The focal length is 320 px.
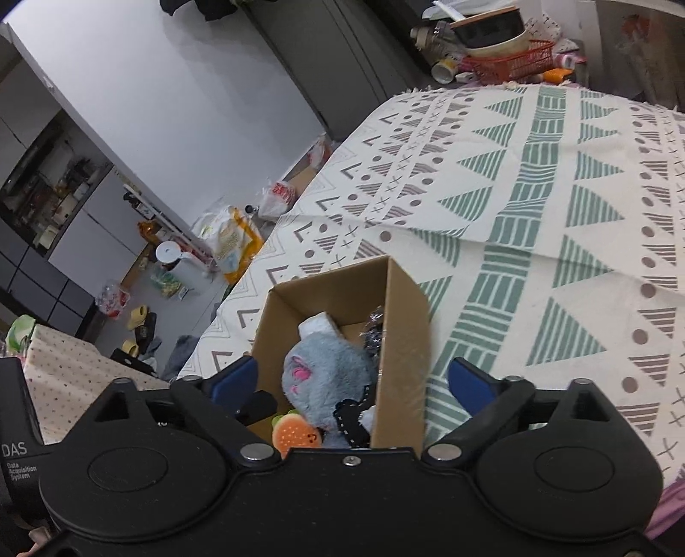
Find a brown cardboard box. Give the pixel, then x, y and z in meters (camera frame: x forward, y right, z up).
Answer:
[403, 300], at (0.265, 0.043, -0.015)

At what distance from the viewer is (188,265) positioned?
133.8cm

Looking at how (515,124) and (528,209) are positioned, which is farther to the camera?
(515,124)

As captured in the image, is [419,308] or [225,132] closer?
[419,308]

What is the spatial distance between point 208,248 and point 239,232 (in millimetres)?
150

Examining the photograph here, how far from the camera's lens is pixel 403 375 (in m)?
0.233

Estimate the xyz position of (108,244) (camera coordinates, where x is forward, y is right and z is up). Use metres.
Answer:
(1.871, -1.821, 0.283)

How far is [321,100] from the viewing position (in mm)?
1475

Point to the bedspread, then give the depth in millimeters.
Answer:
[557, 223], 291 millimeters

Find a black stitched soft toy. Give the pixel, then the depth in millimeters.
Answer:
[351,422], 238 millimeters

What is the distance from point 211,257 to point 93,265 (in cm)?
128.9

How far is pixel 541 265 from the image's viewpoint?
282mm

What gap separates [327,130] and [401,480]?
6.034 feet

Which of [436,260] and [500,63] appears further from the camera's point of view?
[500,63]

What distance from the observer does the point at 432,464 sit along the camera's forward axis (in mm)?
53

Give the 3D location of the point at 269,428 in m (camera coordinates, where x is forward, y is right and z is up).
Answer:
(0.294, -0.084, -0.149)

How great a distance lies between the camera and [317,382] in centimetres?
27.7

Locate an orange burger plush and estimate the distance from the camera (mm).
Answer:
(296, 433), 283 mm

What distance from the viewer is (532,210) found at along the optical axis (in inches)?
12.36

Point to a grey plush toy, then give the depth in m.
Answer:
(330, 369), 0.276 m

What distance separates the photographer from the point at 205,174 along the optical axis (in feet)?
4.068

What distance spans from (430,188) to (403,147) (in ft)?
0.412
